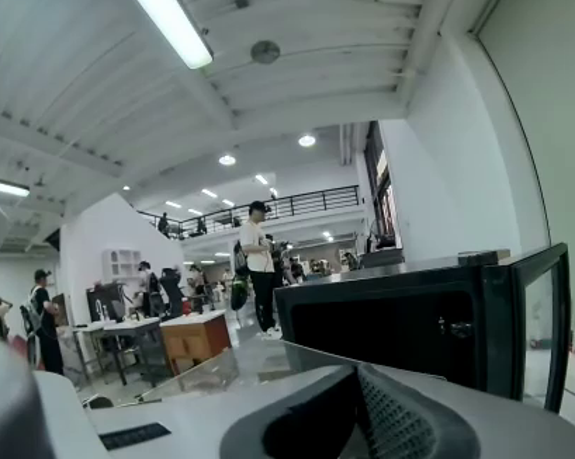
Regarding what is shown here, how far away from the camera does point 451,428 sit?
3.3 centimetres

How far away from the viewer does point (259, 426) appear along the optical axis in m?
0.052

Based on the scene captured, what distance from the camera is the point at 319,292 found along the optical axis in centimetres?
50.9

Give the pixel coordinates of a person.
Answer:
(260, 249)

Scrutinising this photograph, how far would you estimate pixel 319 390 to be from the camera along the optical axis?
0.071 meters

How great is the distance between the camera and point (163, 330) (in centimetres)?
245.2

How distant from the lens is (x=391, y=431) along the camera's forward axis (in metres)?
0.059

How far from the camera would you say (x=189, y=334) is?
2327mm

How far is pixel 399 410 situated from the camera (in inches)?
2.22
